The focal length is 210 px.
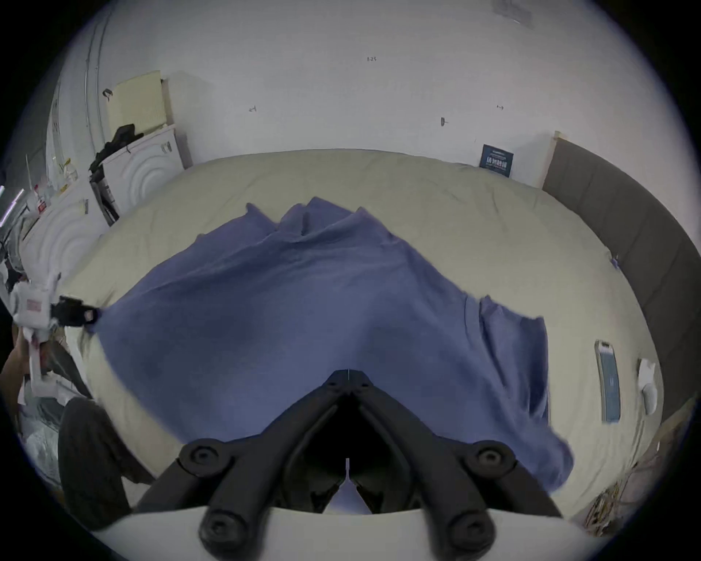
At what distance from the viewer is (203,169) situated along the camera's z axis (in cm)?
78.6

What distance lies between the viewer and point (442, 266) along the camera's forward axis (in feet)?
0.902

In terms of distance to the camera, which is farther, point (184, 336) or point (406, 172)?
point (406, 172)

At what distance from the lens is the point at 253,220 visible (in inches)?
13.89

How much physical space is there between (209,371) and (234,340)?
1.77 inches

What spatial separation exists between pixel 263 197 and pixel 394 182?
0.324 m

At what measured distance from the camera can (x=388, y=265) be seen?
10.60 inches

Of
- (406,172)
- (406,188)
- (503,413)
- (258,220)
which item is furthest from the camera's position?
(406,172)

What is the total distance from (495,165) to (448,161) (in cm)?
25.3

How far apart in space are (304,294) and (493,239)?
1.115 ft

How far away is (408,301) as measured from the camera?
23.5cm

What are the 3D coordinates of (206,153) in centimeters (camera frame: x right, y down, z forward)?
(-96.1, -84.6, 98.5)

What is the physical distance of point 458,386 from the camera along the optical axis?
0.545 ft

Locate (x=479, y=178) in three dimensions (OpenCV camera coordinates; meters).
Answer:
(0.453, -0.359, 0.579)

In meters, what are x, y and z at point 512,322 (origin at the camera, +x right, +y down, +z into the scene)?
(0.205, 0.052, 0.208)

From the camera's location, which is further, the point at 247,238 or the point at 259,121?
the point at 259,121

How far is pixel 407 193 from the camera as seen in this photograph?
439 millimetres

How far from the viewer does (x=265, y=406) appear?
15.7cm

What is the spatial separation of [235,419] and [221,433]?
0.072 feet

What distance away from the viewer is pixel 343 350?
19.7cm

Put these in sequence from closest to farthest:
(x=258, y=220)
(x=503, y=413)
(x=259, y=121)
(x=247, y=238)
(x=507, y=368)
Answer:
(x=503, y=413)
(x=507, y=368)
(x=247, y=238)
(x=258, y=220)
(x=259, y=121)

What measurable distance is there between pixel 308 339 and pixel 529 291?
0.320m

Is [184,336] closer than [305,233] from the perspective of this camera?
Yes
